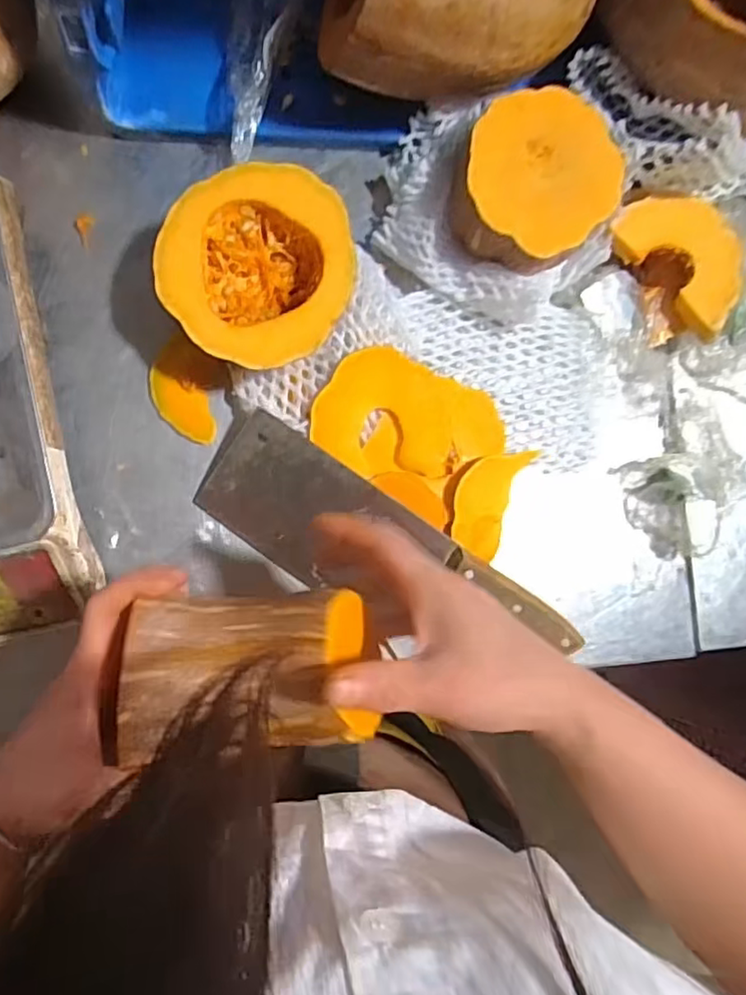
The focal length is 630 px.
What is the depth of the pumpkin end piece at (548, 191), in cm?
46.3
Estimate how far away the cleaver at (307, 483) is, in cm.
47.5
